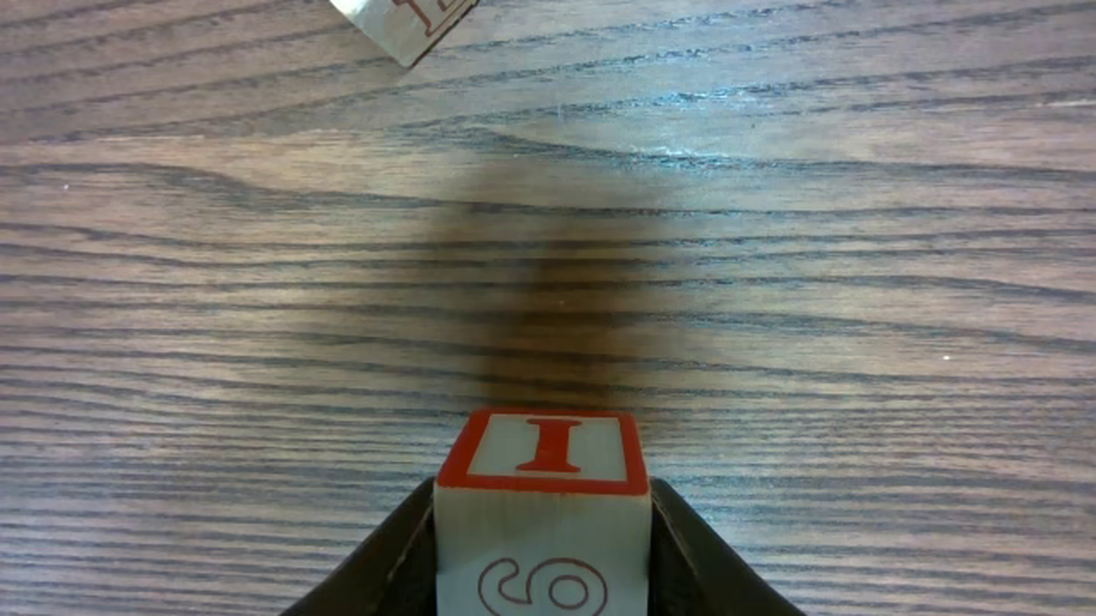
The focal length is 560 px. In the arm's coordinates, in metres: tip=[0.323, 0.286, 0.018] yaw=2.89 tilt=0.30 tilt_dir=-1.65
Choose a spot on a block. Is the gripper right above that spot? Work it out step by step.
Block: at (542, 488)
Spot straight below the gripper: (541, 509)
Offset right in the picture ≈ 0.000 m
Offset up in the picture ≈ 0.011 m
Picture right, in the arm's axes = (cos(yaw), sin(yaw)) = (cos(2.89), sin(2.89)) = (-0.969, 0.249)
Picture up, in the arm's axes = (-sin(yaw), cos(yaw)) = (-0.249, -0.969)
Move = offset right · picture right + offset up · picture up = 0.000 · (-0.969, 0.249) + 0.011 · (-0.249, -0.969) = (-0.003, -0.011) m
New position = tip + move = (0.323, 0.286) + (-0.003, -0.011) = (0.320, 0.275) m
Length of the move = √((-0.003)² + (-0.011)²) = 0.011 m
Lined up (within 0.02 m)? 0.011 < 0.02, so yes
